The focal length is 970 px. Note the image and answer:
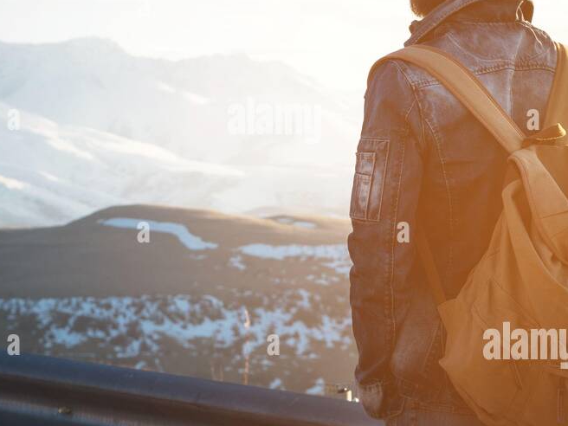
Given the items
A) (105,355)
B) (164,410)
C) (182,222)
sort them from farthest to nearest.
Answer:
(182,222)
(105,355)
(164,410)

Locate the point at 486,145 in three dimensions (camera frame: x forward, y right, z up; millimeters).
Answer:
(2570, 537, 179)

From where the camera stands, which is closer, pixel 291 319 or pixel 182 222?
pixel 291 319

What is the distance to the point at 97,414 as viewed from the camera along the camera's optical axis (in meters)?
4.17

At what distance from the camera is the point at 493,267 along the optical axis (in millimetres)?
2452

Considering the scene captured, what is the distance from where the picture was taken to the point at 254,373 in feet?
30.3

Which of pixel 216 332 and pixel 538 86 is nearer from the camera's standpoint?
pixel 538 86

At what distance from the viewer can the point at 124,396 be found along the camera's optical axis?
407cm

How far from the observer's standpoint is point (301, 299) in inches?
448

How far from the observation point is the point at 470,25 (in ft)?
8.72

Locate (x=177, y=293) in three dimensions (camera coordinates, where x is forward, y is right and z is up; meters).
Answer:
(11.77, -1.29, -0.98)

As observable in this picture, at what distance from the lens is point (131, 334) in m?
10.2

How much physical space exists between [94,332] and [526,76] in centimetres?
820

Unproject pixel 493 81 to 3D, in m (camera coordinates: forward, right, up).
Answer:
(2.60, 0.56, 0.35)

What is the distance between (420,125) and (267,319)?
8.30 m

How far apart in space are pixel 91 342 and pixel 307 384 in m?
2.49

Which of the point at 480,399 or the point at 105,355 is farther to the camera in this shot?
the point at 105,355

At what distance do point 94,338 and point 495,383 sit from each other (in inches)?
318

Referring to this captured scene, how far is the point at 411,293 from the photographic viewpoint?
2.57m

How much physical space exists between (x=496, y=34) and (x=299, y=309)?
27.8ft

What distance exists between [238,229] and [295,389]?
8.89 meters

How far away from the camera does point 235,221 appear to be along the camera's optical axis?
18.7m

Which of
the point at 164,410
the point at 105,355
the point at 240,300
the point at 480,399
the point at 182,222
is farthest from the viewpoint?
the point at 182,222
